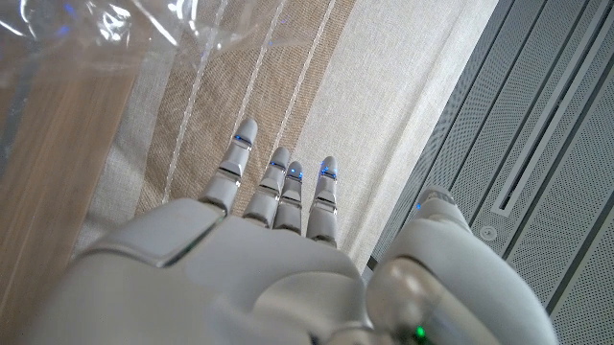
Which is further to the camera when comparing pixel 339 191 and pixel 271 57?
pixel 339 191

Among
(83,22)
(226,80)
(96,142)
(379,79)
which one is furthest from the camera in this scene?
(379,79)

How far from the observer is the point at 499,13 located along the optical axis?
1211 mm

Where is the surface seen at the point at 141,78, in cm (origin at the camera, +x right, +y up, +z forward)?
(-32.5, 18.5, 42.7)

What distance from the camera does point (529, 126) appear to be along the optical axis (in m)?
1.016

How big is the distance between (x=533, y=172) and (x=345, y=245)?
947 millimetres

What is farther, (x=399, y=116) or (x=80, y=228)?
(x=399, y=116)

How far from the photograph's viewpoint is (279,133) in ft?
1.760

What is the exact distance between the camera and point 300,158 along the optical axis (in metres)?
0.569

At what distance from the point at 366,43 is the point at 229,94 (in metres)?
0.374

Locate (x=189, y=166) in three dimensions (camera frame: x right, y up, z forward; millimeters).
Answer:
(-261, 24, 487)

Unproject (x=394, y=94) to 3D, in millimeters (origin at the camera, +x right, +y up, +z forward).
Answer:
(269, 227, 625)

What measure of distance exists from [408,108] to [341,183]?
300 mm

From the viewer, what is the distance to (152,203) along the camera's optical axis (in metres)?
0.479

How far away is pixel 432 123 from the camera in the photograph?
69.9 cm

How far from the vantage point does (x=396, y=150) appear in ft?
2.210

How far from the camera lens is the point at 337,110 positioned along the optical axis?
22.62 inches

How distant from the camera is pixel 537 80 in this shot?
1.043 metres

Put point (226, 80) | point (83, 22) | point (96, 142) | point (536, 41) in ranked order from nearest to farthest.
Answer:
point (83, 22)
point (96, 142)
point (226, 80)
point (536, 41)

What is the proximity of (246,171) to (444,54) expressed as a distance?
678 mm

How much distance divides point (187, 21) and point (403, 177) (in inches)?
27.42

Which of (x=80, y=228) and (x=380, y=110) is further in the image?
(x=380, y=110)

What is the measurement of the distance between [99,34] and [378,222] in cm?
75.1
